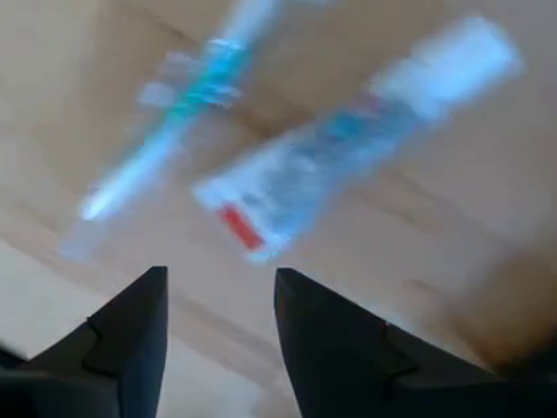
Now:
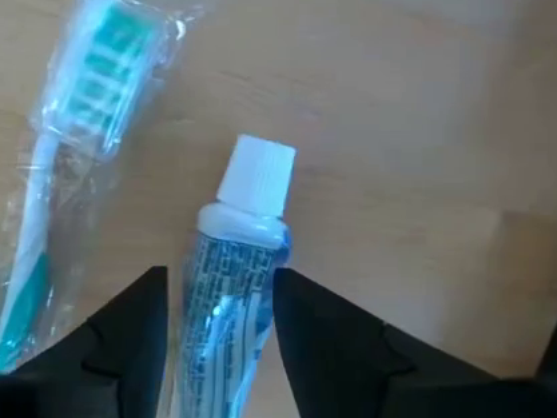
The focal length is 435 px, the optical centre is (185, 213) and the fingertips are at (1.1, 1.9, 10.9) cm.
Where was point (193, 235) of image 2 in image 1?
[366, 82]
